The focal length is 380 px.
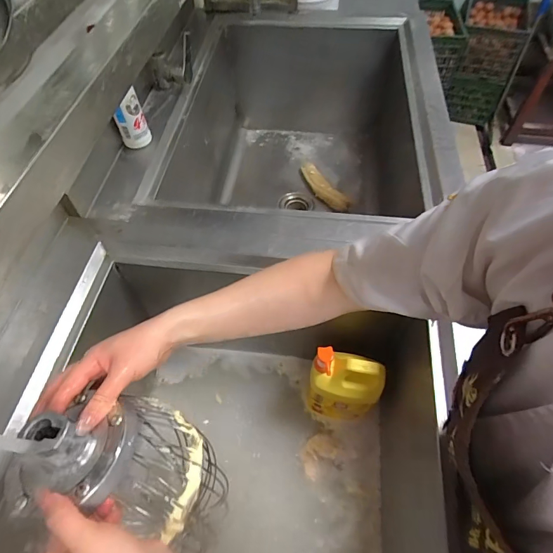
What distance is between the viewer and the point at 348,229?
72.9 cm

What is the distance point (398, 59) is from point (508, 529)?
127.8 cm

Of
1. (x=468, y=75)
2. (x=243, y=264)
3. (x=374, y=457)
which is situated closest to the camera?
(x=243, y=264)

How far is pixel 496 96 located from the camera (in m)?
1.931

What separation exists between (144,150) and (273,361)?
59.8cm

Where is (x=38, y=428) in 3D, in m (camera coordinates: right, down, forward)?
(-0.227, 0.145, 0.365)

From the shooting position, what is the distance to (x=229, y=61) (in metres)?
1.238

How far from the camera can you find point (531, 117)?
2001mm

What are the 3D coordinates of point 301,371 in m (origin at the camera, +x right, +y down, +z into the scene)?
(0.062, 0.238, 0.955)

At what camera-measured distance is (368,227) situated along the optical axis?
2.395 ft

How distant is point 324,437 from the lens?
0.877 meters

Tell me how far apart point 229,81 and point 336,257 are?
3.540 feet

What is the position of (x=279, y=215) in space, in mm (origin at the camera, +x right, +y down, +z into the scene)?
(7, -122, 773)

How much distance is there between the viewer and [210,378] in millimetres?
968

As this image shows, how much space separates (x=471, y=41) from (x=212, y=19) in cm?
123.9

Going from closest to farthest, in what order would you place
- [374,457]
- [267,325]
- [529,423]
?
[529,423]
[267,325]
[374,457]

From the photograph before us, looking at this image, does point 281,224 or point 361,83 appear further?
point 361,83

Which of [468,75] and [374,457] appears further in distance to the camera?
[468,75]

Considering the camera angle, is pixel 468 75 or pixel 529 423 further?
pixel 468 75

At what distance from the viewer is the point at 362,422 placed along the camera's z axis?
0.893m

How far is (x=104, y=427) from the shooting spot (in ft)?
1.266

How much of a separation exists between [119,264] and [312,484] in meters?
0.601

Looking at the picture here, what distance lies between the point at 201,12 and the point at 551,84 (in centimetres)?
174.7
